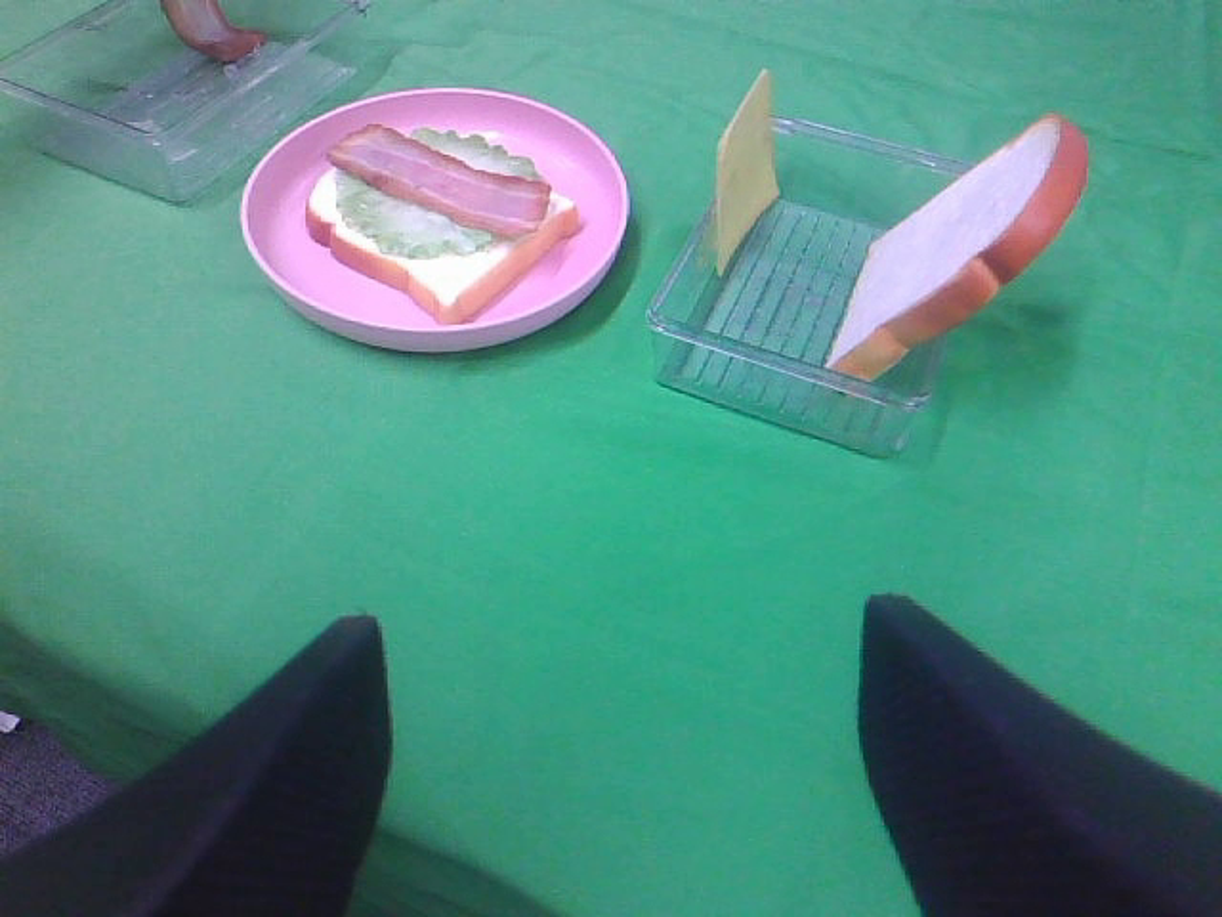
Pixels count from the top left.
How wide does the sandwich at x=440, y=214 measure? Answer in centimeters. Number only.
13.0
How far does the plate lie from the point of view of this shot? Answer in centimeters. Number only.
49.7
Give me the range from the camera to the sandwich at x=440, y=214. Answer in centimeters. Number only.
50.7
